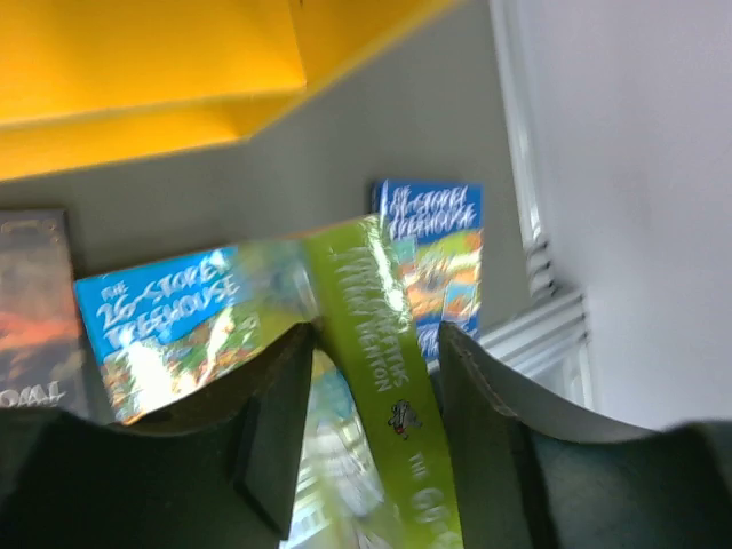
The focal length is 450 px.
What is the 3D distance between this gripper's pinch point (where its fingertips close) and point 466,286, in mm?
391

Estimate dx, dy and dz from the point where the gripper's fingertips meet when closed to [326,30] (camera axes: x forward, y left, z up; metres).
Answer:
(0.062, 0.023, 0.136)

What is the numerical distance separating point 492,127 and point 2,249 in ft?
1.651

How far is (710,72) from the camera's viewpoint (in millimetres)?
445

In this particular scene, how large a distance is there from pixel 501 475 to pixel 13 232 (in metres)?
0.387

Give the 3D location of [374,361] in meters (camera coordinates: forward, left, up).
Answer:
(0.128, -0.001, -0.025)

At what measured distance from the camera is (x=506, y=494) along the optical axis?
0.225 ft

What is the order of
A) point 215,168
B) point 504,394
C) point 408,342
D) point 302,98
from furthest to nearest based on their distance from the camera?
point 215,168 > point 302,98 > point 408,342 > point 504,394

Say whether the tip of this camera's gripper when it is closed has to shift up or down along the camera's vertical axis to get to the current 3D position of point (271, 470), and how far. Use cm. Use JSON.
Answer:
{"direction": "down", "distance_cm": 2.2}

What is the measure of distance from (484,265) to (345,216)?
203mm

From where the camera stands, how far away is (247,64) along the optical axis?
229 mm

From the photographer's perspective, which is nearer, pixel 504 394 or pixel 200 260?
pixel 504 394

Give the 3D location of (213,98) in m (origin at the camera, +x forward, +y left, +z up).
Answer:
(0.226, 0.081, 0.090)

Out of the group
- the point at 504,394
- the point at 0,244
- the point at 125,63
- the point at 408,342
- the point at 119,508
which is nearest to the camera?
the point at 119,508

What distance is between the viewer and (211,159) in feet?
1.311

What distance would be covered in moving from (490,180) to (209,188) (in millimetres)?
334

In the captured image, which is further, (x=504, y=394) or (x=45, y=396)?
(x=45, y=396)

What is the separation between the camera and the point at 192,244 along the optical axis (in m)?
0.401

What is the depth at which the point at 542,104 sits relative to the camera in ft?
1.969

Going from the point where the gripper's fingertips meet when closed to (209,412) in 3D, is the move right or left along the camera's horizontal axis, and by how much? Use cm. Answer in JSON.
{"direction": "left", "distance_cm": 2.9}

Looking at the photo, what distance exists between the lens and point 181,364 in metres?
0.387

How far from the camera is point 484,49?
1.744 ft

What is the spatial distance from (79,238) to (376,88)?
1.030 ft

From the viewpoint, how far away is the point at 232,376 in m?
0.098

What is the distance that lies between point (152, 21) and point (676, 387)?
2.230ft

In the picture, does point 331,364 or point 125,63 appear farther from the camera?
point 125,63

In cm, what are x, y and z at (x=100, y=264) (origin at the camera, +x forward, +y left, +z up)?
(36.8, 22.6, 0.9)
